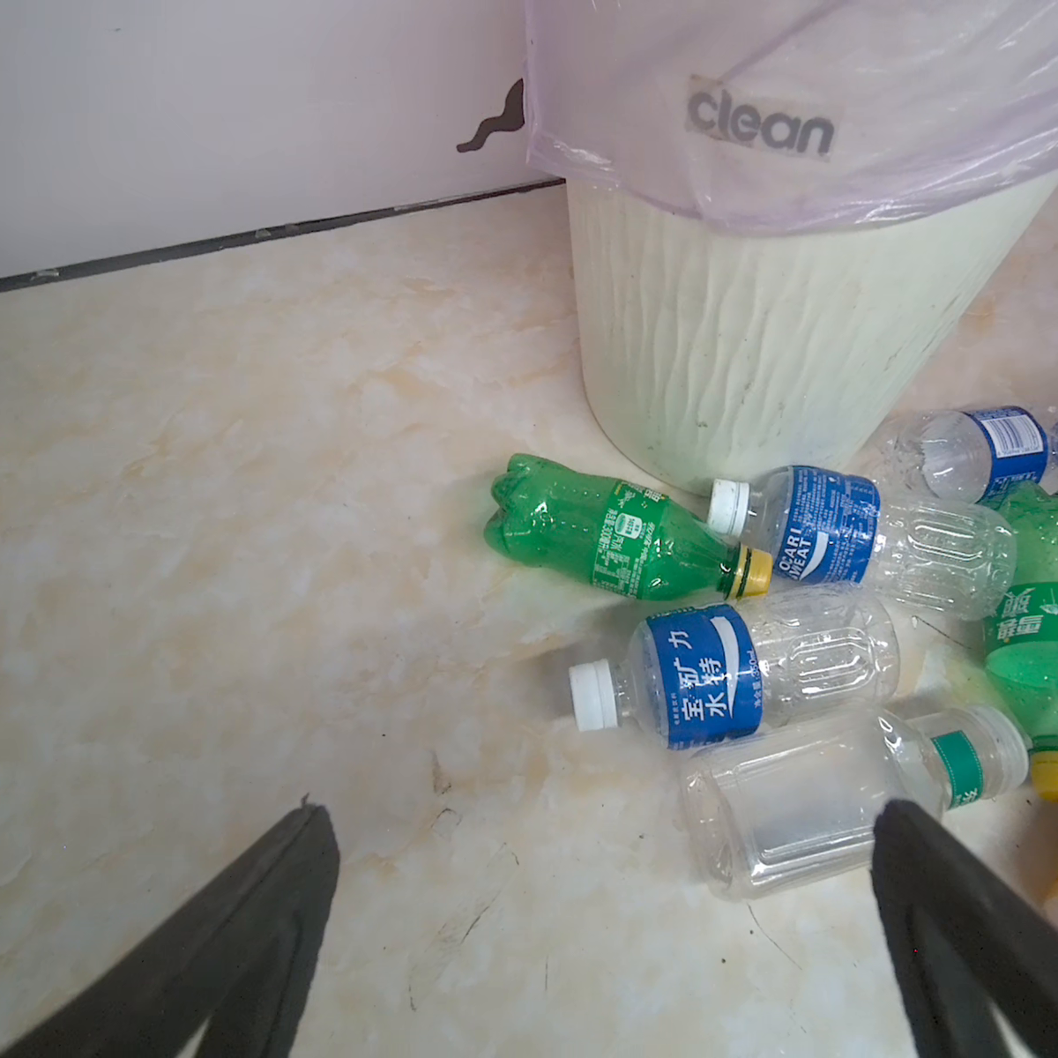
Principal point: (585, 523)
Q1. Where is the green bottle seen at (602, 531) located with respect to the camera? Answer as x, y, z in millimetres, with axes x right, y down, z forward.
A1. 2, 13, 316

